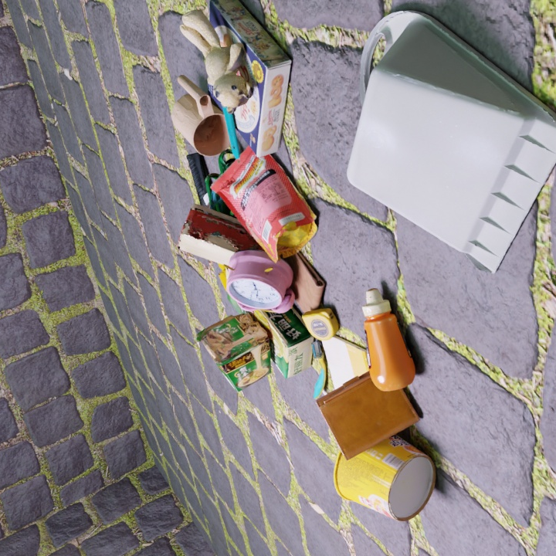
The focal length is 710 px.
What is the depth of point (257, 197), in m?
1.149
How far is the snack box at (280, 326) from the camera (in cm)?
139.6
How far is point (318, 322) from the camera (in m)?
1.211
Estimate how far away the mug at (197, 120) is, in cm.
128.5
